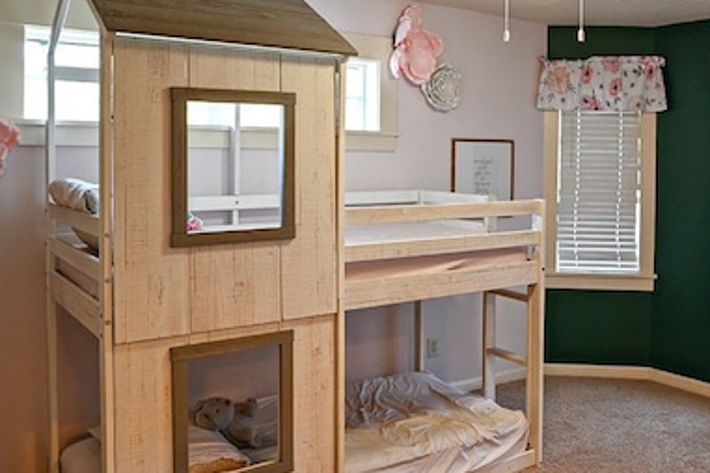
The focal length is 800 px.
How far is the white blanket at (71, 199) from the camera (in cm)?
278.5
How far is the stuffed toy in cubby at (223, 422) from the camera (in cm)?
345.3
